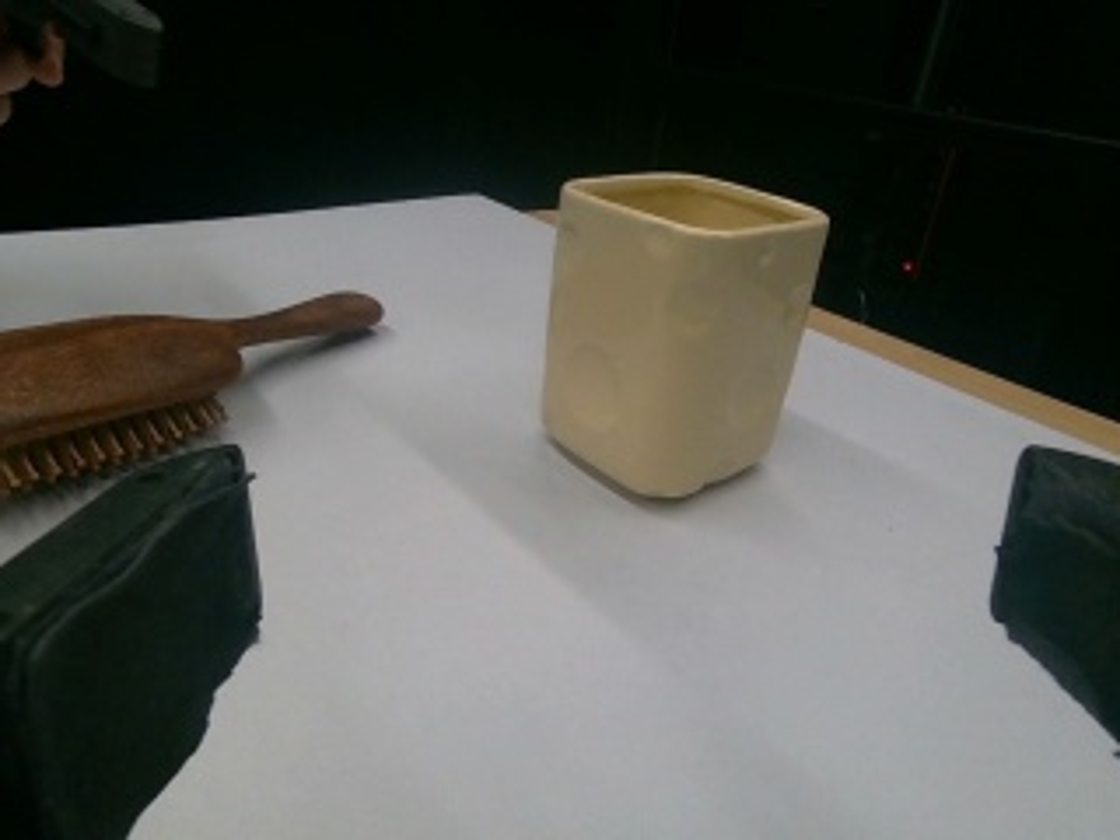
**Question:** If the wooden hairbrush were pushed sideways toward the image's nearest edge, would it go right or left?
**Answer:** Left.

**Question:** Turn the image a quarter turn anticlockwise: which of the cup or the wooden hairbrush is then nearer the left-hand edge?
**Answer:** The cup.

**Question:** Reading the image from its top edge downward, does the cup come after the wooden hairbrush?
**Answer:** No.

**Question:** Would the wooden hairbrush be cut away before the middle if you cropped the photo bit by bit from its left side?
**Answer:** Yes.

